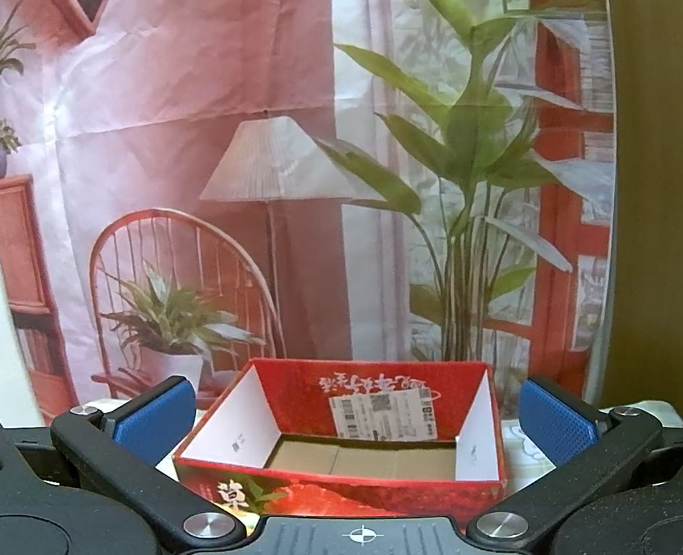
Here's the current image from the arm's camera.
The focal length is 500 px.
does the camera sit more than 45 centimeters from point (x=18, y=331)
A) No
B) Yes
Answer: B) Yes
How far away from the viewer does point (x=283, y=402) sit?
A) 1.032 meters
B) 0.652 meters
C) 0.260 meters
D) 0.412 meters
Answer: B) 0.652 meters
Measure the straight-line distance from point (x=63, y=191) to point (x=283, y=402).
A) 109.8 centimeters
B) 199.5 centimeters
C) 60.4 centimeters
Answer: C) 60.4 centimeters
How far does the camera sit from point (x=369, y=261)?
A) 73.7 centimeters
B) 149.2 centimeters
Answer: A) 73.7 centimeters
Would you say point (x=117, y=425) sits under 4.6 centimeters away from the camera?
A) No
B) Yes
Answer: A) No
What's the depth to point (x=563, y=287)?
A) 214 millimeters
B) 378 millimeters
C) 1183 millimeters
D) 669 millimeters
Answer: D) 669 millimeters
